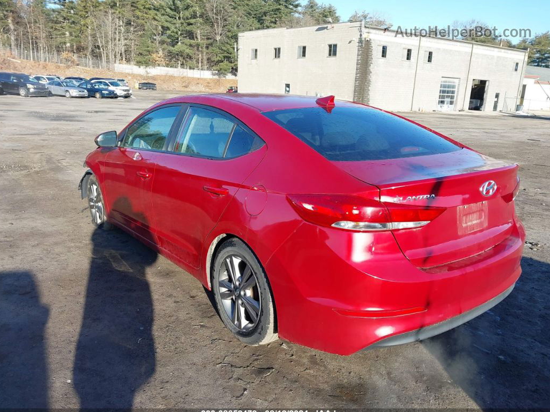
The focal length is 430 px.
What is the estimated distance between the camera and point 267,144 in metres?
2.80

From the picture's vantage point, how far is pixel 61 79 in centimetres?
4023

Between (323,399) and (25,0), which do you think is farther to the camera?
(25,0)

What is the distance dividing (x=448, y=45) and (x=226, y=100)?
47134 mm

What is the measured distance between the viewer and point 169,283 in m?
3.92

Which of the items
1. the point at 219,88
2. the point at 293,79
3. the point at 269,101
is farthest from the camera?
the point at 219,88

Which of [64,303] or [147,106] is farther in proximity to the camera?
[147,106]

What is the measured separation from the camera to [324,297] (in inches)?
91.4

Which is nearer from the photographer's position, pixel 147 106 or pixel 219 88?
pixel 147 106

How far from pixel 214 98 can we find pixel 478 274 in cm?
238

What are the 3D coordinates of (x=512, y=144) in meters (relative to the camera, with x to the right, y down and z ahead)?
(8.70, -2.25, 15.57)

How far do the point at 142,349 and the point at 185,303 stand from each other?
0.68 metres

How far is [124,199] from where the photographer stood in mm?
4373

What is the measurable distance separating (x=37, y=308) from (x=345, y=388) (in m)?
2.48

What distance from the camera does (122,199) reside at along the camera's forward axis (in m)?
4.42

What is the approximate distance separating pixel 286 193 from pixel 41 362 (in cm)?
193

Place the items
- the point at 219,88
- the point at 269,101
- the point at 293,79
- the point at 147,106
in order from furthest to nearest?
the point at 219,88 → the point at 293,79 → the point at 147,106 → the point at 269,101

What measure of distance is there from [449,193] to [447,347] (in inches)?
49.9

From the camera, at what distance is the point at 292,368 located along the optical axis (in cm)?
276

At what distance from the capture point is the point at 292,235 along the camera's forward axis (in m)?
2.39

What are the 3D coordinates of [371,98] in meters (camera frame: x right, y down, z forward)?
(9.13, -10.16, 40.11)

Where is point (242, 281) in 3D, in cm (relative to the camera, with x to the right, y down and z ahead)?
(-22, 51, 289)

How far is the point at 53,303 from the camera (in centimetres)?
348
